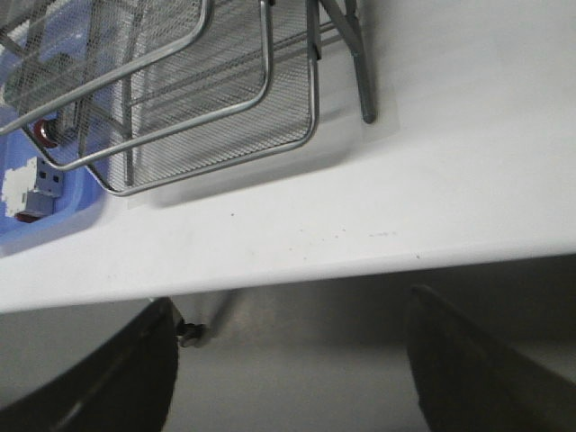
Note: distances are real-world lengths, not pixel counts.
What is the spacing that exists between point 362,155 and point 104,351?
28.9 centimetres

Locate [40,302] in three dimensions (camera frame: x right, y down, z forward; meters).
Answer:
(-0.289, 0.115, 0.527)

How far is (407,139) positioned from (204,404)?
121.7 centimetres

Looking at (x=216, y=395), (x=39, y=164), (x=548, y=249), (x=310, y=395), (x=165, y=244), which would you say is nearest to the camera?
(x=548, y=249)

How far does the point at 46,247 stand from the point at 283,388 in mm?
820

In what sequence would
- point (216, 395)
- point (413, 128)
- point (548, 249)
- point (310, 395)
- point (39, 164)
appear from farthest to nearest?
1. point (216, 395)
2. point (310, 395)
3. point (39, 164)
4. point (413, 128)
5. point (548, 249)

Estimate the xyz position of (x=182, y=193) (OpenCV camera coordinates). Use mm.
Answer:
(-105, -12, 454)

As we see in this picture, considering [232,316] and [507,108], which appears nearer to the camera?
[507,108]

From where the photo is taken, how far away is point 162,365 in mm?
100

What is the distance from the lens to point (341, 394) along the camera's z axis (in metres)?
1.087

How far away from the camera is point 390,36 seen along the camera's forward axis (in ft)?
1.201

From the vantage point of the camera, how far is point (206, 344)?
1.365m

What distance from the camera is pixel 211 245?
41.3 cm

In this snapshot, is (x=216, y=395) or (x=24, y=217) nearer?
(x=24, y=217)

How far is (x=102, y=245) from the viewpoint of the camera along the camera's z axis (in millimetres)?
496

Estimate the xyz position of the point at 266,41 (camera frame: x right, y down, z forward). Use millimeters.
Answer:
(-11, -100, 273)

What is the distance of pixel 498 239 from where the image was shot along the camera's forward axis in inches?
11.24

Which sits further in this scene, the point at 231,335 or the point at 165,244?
the point at 231,335

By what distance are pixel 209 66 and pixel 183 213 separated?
0.154 meters

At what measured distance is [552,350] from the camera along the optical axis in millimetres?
872

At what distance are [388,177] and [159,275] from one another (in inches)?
9.62

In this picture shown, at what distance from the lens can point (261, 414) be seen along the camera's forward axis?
47.33 inches

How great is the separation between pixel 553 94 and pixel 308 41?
165 mm
